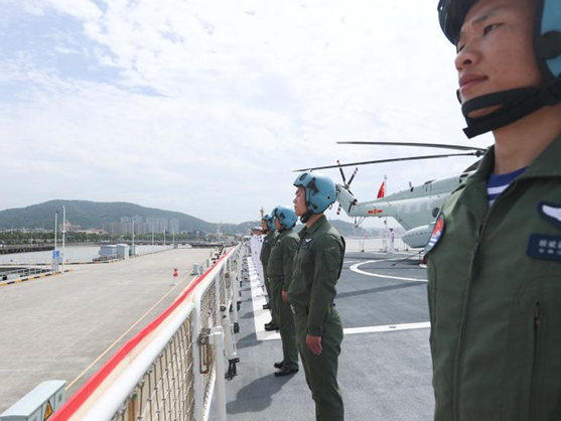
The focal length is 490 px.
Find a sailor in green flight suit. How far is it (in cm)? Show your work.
Pixel: (282, 285)
Opposite edges: (282, 206), (286, 374)
Size in the image = sqrt((286 - 282)**2 + (374 - 206)**2) = 168 px
Actual size ~ 169.7 cm
Distance from the camera = focal length * actual size / size in the image = 490 * 169.7 / 168 = 495.0 cm
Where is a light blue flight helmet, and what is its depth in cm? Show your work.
Pixel: (316, 192)
Opposite edges: (314, 172), (318, 213)
Size in the image = sqrt((318 - 314)**2 + (213 - 172)**2) = 41 px
Actual size ~ 30.0 cm
Distance from the camera = focal length * actual size / size in the image = 490 * 30.0 / 41 = 358.5 cm
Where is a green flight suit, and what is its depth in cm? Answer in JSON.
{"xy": [323, 325], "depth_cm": 284.5}
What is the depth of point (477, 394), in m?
1.25
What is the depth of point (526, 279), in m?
1.20
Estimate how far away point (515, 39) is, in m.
1.35
